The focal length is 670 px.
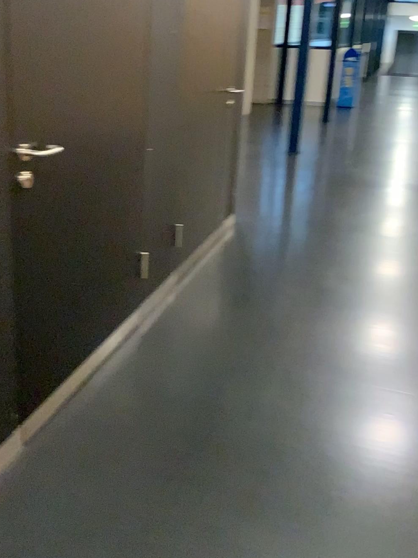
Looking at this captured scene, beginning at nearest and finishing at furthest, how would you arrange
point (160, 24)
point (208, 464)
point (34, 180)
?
1. point (34, 180)
2. point (208, 464)
3. point (160, 24)

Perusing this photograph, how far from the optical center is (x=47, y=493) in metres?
2.10

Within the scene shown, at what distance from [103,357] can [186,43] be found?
1653 millimetres

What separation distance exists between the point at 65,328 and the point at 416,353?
1654 millimetres

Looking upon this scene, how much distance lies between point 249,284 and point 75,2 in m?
2.06

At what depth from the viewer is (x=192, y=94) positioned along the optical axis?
3583 millimetres

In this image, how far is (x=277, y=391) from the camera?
2786 millimetres

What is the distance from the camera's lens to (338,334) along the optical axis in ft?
10.9

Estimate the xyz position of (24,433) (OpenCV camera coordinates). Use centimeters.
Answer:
(-64, 53, 233)

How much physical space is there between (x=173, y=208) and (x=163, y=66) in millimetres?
823

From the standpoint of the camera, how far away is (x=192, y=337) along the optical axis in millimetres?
3210

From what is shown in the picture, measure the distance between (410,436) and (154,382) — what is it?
1015mm

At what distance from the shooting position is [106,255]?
9.15 ft

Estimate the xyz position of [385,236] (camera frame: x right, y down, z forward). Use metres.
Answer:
(1.26, -0.30, 4.84)

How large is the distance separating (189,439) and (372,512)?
0.67 metres

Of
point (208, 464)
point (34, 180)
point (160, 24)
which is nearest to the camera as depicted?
point (34, 180)

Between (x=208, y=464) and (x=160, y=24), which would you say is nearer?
(x=208, y=464)

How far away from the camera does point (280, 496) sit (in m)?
2.18

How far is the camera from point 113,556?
188cm

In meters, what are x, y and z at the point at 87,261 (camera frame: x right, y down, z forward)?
(-0.47, -0.07, 2.62)

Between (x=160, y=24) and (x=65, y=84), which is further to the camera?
(x=160, y=24)

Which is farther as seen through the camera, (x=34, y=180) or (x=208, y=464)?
(x=208, y=464)

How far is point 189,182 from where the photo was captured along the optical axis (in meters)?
3.79
